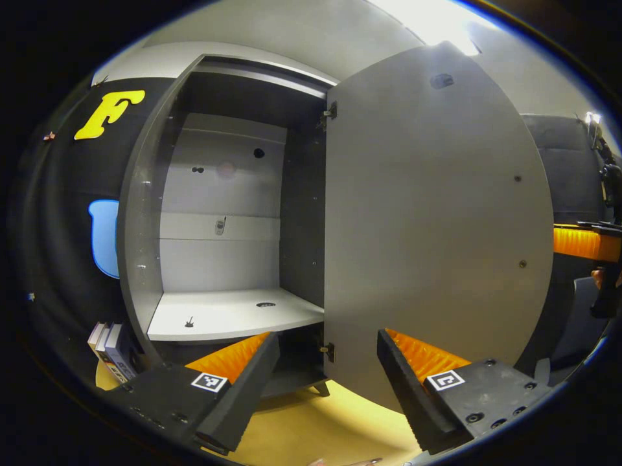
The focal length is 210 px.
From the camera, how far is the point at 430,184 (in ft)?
0.716

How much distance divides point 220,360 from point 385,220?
0.270 metres

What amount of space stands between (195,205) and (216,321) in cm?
36.9

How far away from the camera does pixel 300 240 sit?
0.510m

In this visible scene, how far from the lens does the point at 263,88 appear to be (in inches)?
15.02

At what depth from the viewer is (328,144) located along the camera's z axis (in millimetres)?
407

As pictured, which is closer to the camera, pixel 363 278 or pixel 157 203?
pixel 363 278

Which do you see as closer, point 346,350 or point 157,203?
point 346,350

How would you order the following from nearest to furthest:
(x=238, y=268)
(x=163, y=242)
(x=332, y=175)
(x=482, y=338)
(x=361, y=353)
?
(x=482, y=338), (x=361, y=353), (x=332, y=175), (x=163, y=242), (x=238, y=268)

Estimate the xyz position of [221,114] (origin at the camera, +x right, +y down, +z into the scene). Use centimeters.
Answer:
(-29.9, -43.8, 52.7)

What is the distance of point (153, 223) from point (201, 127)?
37.6 cm

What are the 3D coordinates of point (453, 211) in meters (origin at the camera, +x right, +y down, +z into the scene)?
(0.159, -0.028, 0.192)

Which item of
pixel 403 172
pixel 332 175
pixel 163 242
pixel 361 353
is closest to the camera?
pixel 403 172

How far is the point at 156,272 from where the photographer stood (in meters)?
0.401

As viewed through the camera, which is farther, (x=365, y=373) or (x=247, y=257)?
(x=247, y=257)

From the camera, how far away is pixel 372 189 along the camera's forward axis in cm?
30.4

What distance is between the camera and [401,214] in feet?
0.843

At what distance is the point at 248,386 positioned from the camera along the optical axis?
0.077m

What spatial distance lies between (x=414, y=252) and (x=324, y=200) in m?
0.235

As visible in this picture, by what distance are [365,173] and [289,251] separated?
0.338 m

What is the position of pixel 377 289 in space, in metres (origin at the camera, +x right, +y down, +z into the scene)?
(0.097, 0.095, 0.285)

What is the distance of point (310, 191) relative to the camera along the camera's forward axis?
473mm

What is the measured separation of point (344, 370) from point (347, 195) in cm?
39.0
